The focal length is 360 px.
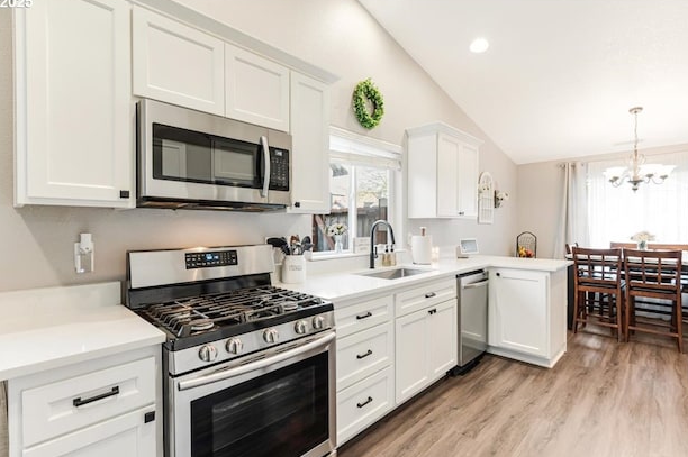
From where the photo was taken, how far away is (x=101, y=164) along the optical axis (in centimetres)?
140

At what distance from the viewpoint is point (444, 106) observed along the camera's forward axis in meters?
4.28

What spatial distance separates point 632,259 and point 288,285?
4119 millimetres

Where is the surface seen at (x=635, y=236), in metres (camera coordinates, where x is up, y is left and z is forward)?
(-0.11, -3.90, 4.80)

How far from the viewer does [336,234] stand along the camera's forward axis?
2.99 m

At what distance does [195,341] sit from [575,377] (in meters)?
3.15

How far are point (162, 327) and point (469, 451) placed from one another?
5.95ft

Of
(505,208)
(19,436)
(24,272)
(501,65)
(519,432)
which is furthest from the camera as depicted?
(505,208)

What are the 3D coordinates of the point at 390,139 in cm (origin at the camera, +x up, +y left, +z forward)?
(86, -45, 344)

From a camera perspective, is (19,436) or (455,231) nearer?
(19,436)

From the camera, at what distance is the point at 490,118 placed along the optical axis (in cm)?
479

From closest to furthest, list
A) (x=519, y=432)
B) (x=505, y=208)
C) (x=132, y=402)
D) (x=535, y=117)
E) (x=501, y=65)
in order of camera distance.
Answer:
(x=132, y=402), (x=519, y=432), (x=501, y=65), (x=535, y=117), (x=505, y=208)

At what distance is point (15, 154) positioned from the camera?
4.14ft

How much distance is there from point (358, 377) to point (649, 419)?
201cm

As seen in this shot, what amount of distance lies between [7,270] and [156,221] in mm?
608

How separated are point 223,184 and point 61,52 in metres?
0.76

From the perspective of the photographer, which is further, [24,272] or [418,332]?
[418,332]

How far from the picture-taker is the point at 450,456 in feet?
6.55

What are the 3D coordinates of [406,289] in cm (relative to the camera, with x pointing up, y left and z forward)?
(-41, -42, 238)

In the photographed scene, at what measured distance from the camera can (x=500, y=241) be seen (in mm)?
5636

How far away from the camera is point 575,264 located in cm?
413

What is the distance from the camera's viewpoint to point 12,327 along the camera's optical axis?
1.35 metres

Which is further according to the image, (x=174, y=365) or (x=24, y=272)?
(x=24, y=272)
